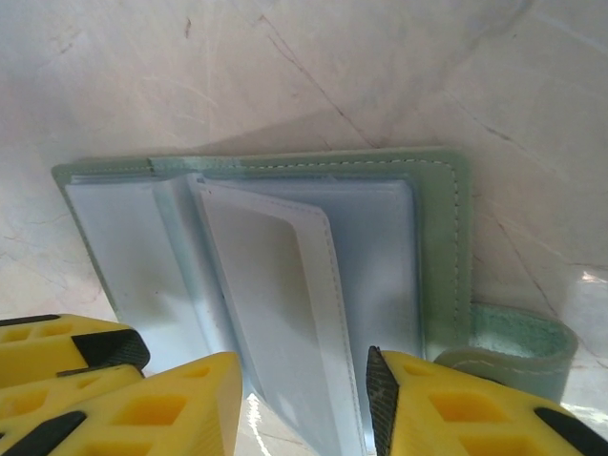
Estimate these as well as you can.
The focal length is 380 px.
> Estimate how far from the lens the surface at (x=35, y=340) is.
About 125 millimetres.
> As seen in the photo, which lies farther from the camera: the surface at (x=391, y=40) or the surface at (x=188, y=343)?
The surface at (x=188, y=343).
> What's the camera's distance to the tab clasp near (x=514, y=342)?
About 93 millimetres.
